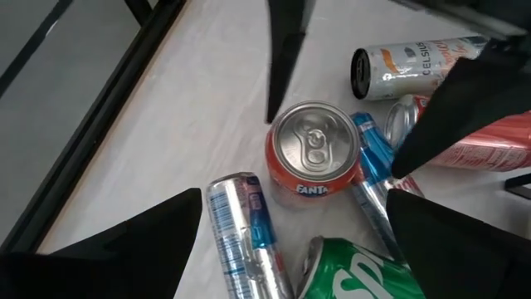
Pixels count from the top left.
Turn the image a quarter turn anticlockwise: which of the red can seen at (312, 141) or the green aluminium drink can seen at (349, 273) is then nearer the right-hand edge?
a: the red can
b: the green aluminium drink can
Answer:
b
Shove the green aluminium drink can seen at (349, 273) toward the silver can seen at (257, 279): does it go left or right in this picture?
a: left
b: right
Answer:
a
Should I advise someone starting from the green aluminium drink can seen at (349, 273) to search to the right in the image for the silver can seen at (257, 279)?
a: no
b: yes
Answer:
a
